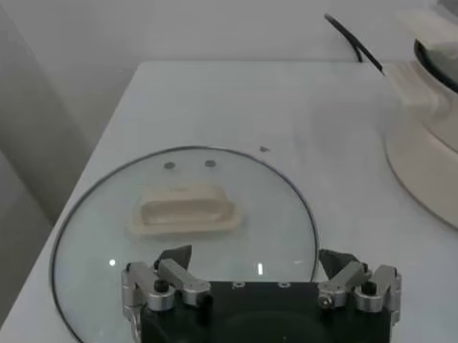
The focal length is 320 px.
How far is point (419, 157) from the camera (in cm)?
36.6
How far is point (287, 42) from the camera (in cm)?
61.8
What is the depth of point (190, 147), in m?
0.454
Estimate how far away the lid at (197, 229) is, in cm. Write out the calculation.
True size ≈ 28.7 cm
Edges: (52, 288), (297, 190)
Size in pixels = √((297 − 52)² + (288 − 190)²) = 264 px
Depth = focal length × true size ÷ size in pixels = 320 × 28.7 ÷ 264 = 34.8 cm
